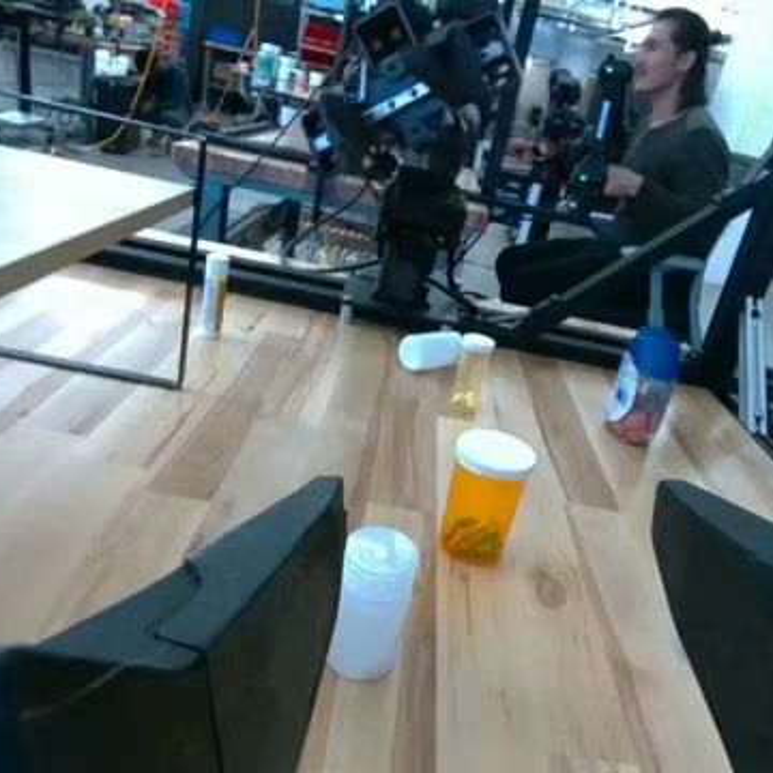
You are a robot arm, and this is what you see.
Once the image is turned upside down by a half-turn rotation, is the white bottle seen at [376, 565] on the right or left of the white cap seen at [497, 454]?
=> right
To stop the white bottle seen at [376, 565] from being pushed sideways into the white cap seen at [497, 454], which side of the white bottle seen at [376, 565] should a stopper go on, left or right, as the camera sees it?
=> right
